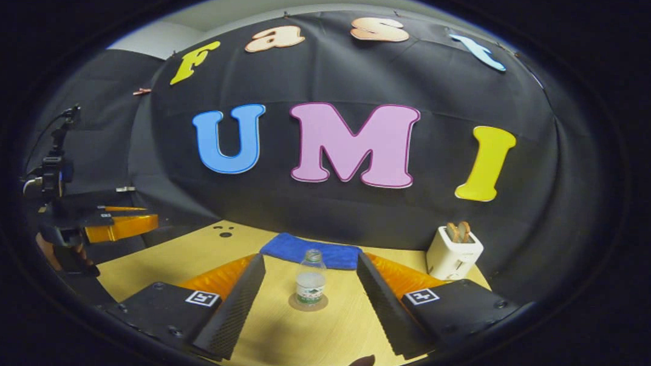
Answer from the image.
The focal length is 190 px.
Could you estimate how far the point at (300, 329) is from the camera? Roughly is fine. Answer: 26 cm
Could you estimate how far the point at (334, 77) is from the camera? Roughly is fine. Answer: 44 cm
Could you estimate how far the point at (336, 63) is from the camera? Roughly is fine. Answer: 42 cm
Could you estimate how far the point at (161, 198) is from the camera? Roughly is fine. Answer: 53 cm
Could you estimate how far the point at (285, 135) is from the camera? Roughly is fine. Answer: 54 cm
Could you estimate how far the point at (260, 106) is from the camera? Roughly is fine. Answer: 51 cm
